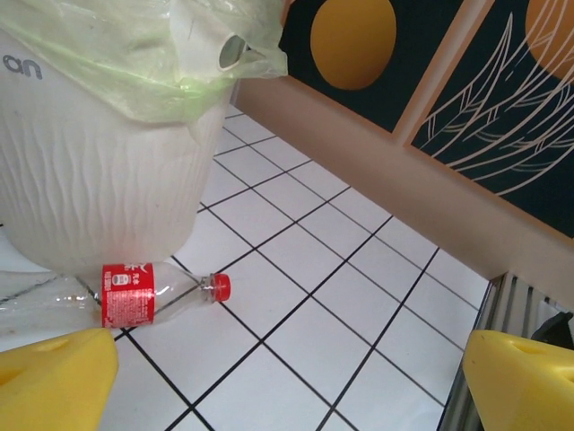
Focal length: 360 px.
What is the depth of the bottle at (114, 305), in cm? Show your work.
Physical size ≈ 6.0 cm
Edges: (112, 265), (116, 328)
Size in the image = √((116 - 112)² + (328 - 265)²) = 63 px
Distance from the camera = focal length · physical size / size in the image = 360 · 6.0 / 63 = 34.3 cm
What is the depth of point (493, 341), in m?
0.082
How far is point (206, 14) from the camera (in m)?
0.238
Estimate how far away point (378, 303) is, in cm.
49.1
